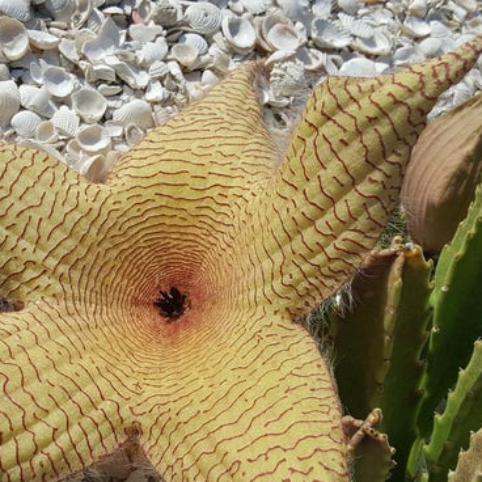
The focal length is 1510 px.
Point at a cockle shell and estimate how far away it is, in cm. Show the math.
Location: (12, 37)
Opposite edges: (3, 16), (20, 58)
Span in pixels = √((20 − 3)² + (58 − 16)²) = 45 px
Actual span ≈ 2.2 cm
Depth = focal length × actual span ÷ span in pixels = 1510 × 2.2 ÷ 45 = 73.8 cm
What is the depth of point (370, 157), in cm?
60.8
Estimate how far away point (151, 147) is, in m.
0.680
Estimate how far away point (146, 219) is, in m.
0.663
